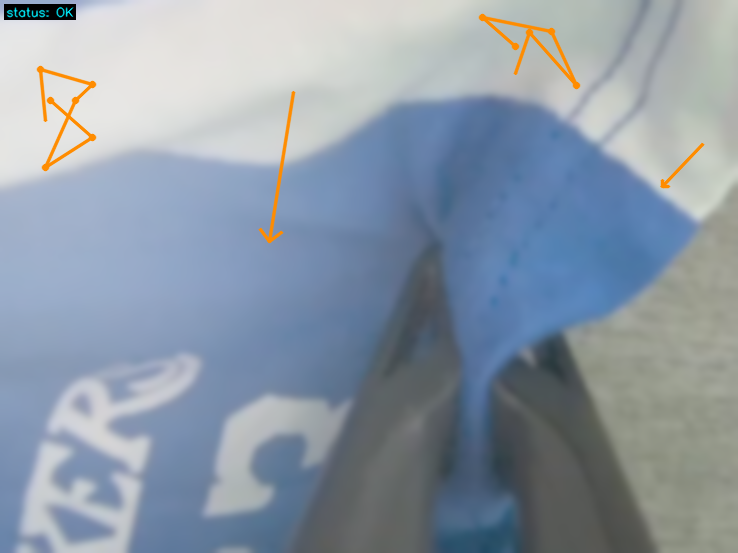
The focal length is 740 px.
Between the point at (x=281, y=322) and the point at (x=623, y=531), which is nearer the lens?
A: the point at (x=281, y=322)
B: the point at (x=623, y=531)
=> B: the point at (x=623, y=531)
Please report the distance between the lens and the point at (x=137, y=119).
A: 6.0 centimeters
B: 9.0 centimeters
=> B: 9.0 centimeters
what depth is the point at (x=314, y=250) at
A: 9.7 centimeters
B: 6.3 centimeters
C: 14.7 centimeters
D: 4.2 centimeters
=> A: 9.7 centimeters
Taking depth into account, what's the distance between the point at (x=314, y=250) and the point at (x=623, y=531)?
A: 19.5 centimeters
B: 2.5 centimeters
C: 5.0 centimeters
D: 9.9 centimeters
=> C: 5.0 centimeters
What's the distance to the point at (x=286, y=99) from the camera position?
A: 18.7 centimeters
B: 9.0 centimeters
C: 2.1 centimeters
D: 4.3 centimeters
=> B: 9.0 centimeters
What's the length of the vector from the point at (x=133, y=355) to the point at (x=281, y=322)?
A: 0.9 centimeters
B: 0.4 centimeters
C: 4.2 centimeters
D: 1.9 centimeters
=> D: 1.9 centimeters
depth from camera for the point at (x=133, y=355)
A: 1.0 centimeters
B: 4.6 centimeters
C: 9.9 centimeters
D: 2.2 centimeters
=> C: 9.9 centimeters
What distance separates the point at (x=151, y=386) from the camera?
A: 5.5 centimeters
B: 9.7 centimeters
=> B: 9.7 centimeters
